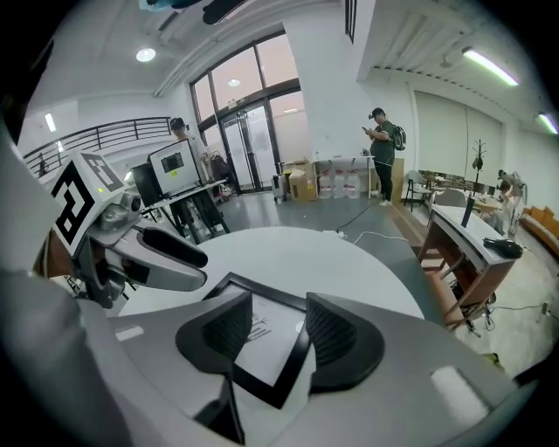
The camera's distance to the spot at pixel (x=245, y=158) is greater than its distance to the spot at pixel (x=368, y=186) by 1.17m.
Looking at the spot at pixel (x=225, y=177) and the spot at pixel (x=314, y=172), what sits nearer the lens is the spot at pixel (x=314, y=172).
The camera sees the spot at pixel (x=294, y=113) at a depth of 2.60m.
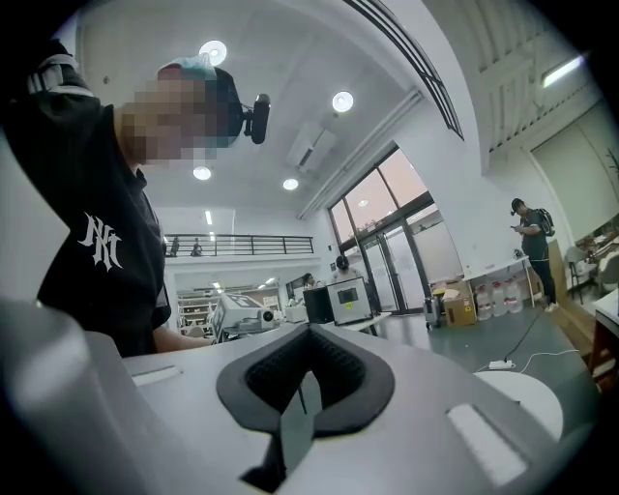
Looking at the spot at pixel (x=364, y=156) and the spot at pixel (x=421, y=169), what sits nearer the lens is the spot at pixel (x=421, y=169).
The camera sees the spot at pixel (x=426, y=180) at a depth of 2.63m.
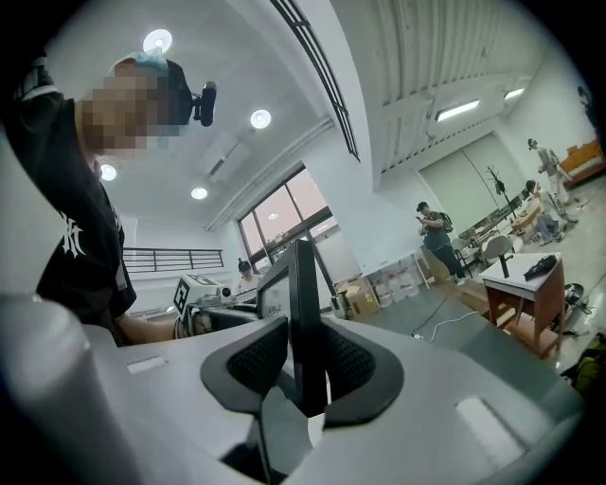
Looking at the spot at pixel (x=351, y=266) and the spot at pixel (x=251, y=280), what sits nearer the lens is the spot at pixel (x=251, y=280).
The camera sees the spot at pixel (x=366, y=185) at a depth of 3.26m.
